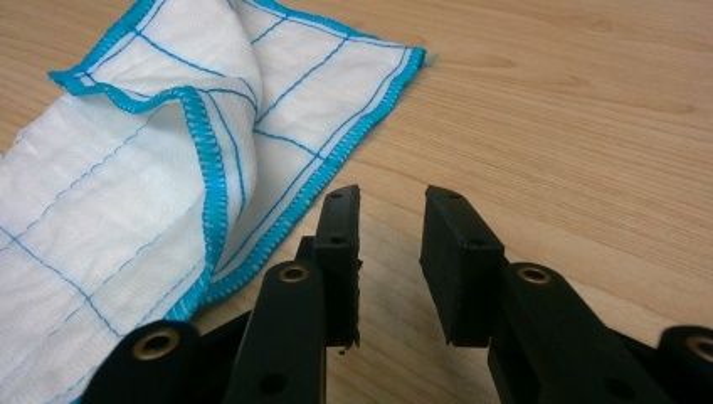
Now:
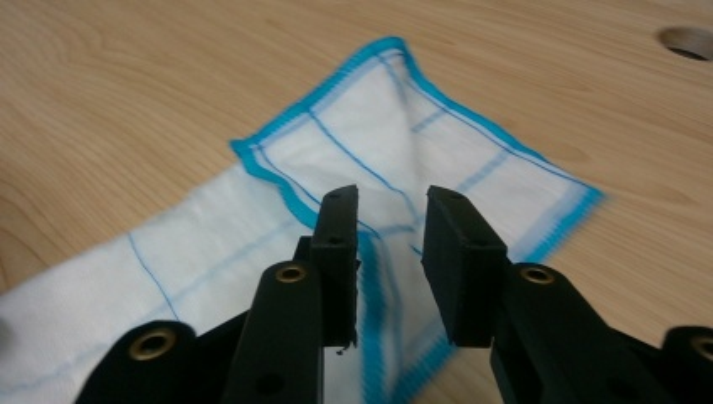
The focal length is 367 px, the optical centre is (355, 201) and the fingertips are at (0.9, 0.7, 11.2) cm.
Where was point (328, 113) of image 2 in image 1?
[154, 28]
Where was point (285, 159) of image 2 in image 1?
[117, 77]
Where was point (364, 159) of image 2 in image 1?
[199, 62]
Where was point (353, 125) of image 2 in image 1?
[182, 34]
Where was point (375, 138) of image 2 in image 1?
[207, 41]
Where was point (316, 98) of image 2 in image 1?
[140, 16]
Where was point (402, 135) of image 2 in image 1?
[231, 34]
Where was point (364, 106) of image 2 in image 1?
[188, 14]
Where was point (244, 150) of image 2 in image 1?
[69, 79]
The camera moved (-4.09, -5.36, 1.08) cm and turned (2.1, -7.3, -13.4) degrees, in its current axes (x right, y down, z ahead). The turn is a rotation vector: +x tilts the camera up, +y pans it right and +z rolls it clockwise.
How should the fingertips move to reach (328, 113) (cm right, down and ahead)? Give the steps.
Match in image 1: (154, 28)
Lens distortion: small
Without the rotation = (154, 28) rotated by (-2.1, 7.3, 13.4) degrees = (253, 19)
Shift in y = 19 - 113 = -94 px
Pixels from centre = 19 - 201 = -182 px
Depth = (focal length * move down - pixels from centre * move ahead) / shift = (367 * (-5.36) - (-182) * 1.08) / (-94) = (-1967.12 - (-196.56)) / (-94) = -1770.56 / (-94) = 18.8 cm
Right of the camera = (x - centre x) * depth / focal length = (328 - 355) * 18.8 / 367 = -1.4 cm
Down from the camera = (y - centre y) * depth / focal length = (113 - 201) * 18.8 / 367 = -4.5 cm
From the fingertips = (right, down, depth) - fingertips = (-1.4, -4.5, 18.8) - (0.9, 0.7, 11.2) = (-2.3, -5.2, 7.6) cm
Would closing now pinch that exact spot? no
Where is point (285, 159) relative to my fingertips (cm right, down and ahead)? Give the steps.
Match in image 1: (117, 77)
Lens distortion: small
Without the rotation = (117, 77) rotated by (-2.1, 7.3, 13.4) degrees = (211, 57)
Shift in y = 57 - 159 = -102 px
Pixels from centre = 57 - 201 = -144 px
Depth = (focal length * move down - pixels from centre * move ahead) / shift = (367 * (-5.36) - (-144) * 1.08) / (-102) = (-1967.12 - (-155.52)) / (-102) = -1811.6 / (-102) = 17.8 cm
Right of the camera = (x - centre x) * depth / focal length = (285 - 355) * 17.8 / 367 = -3.4 cm
Down from the camera = (y - centre y) * depth / focal length = (159 - 201) * 17.8 / 367 = -2.0 cm
From the fingertips = (right, down, depth) - fingertips = (-3.4, -2.0, 17.8) - (0.9, 0.7, 11.2) = (-4.3, -2.7, 6.6) cm
Would closing now pinch that exact spot? no
